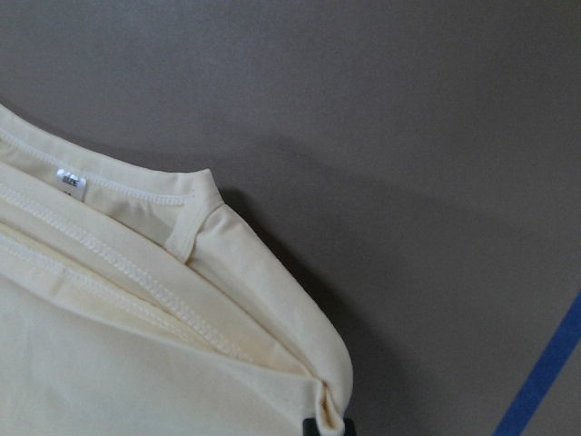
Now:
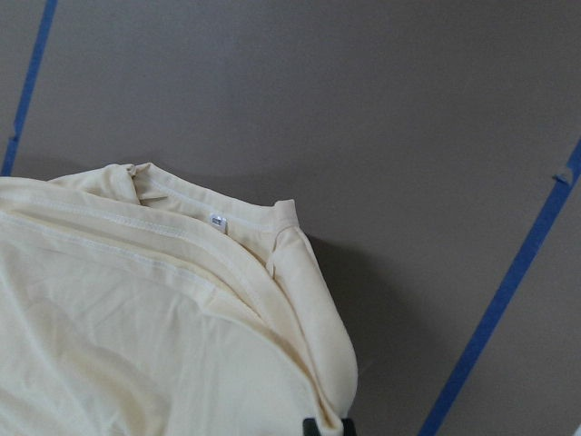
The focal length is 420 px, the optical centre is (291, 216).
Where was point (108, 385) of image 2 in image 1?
out of view
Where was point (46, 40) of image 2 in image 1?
out of view
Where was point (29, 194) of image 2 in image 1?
out of view
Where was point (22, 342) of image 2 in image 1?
out of view
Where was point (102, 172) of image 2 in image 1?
out of view
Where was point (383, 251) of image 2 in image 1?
[376, 240]
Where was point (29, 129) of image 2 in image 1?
out of view
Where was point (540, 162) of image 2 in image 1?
out of view
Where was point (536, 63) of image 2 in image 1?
out of view
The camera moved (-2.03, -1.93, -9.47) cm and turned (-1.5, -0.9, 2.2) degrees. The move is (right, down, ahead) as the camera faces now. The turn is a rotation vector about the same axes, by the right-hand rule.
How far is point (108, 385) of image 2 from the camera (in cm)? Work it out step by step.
In image 1: out of view, so can't triangulate
Depth ≈ 31.7 cm
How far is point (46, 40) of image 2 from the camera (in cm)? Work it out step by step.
In image 1: out of view, so can't triangulate
Depth ≈ 33.8 cm
